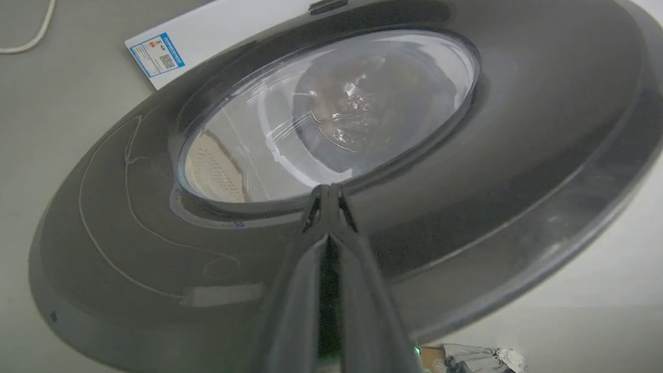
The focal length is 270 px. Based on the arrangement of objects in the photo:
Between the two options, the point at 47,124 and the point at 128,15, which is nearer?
the point at 47,124

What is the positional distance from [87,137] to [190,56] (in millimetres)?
252

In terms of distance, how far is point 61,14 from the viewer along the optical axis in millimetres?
449

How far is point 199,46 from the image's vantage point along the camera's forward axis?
533 mm

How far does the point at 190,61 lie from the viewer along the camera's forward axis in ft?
1.827

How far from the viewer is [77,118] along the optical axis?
1.566 ft

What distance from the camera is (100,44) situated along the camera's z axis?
51.3cm

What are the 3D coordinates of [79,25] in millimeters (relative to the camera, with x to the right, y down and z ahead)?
(-479, -306, 477)

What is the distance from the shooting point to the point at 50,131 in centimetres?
43.9

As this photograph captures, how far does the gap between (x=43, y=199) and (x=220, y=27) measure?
0.428 meters

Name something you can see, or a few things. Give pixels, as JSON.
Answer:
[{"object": "door", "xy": [534, 121]}]

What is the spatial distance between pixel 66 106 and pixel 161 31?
9.24 inches

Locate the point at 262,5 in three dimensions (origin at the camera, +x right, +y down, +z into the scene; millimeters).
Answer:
(-126, -330, 475)

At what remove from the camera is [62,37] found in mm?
452

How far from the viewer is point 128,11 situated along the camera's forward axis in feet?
1.846

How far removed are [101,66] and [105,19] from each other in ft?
0.343
